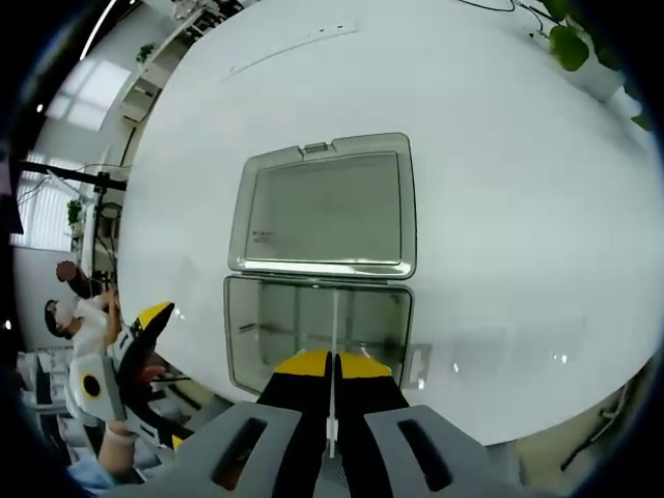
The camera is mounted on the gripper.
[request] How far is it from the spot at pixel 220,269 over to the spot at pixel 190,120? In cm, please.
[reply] 35.1
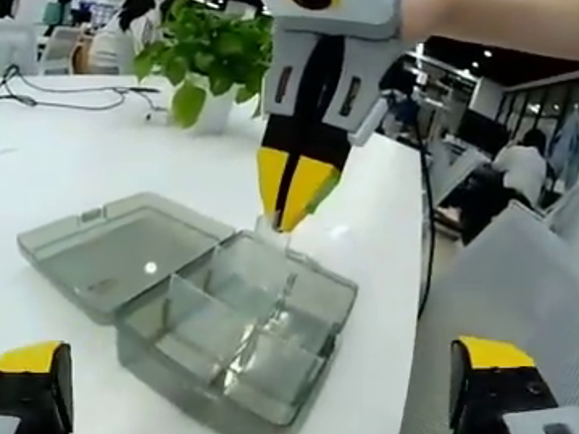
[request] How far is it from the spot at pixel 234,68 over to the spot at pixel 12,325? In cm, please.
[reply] 63.4
